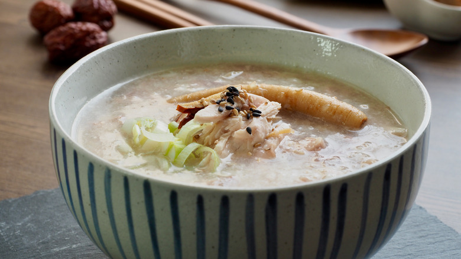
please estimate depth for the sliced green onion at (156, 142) ~31.8 cm.
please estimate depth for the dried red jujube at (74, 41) ~53.1 cm.
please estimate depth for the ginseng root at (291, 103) ~36.2 cm.
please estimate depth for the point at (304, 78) ~39.3 cm.
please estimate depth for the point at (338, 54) ~38.4 cm.
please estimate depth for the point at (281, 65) ~40.4 cm.
